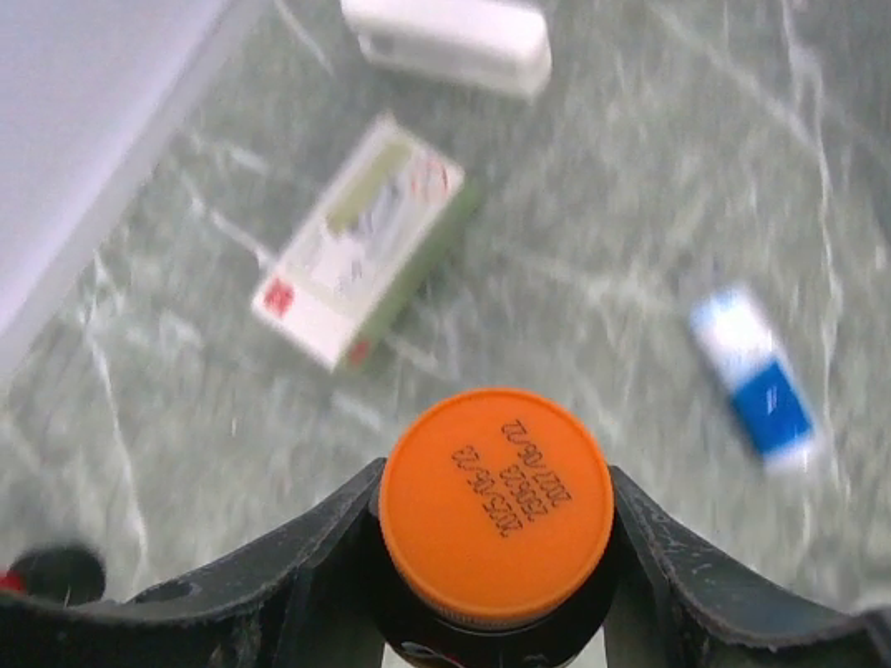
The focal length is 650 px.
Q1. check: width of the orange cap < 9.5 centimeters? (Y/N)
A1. Y.

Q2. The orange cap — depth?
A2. 10.4 centimeters.

